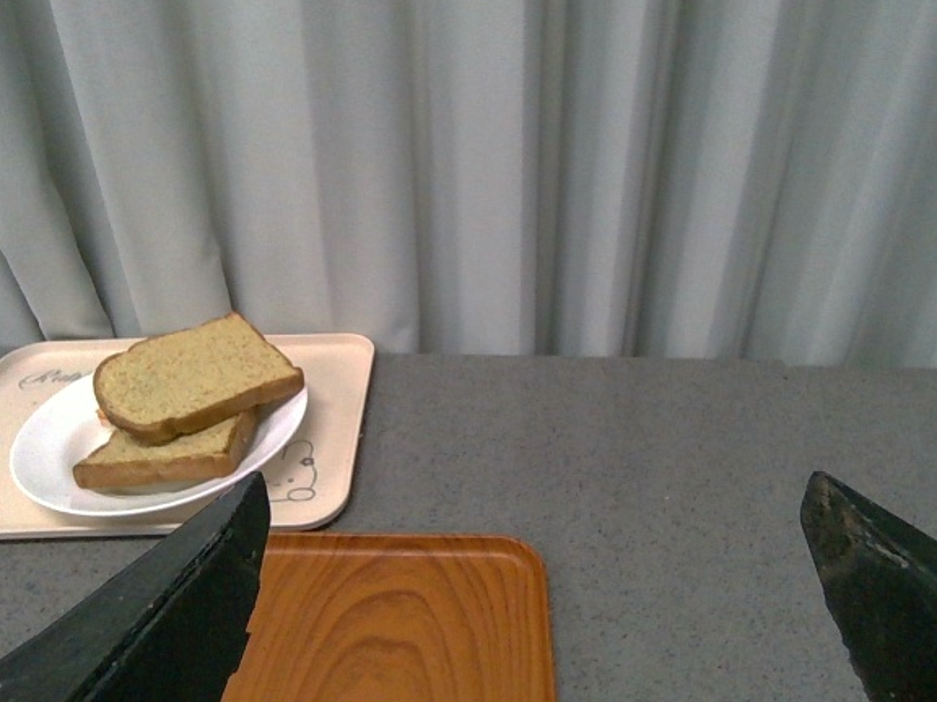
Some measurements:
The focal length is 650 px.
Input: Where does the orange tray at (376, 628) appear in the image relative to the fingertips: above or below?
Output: Below.
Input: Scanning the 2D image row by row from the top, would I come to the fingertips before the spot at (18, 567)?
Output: Yes.
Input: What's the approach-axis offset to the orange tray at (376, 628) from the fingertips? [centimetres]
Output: 18.0 centimetres.
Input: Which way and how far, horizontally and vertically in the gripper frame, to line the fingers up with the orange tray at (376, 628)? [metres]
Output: Left 0.066 metres; down 0.282 metres.
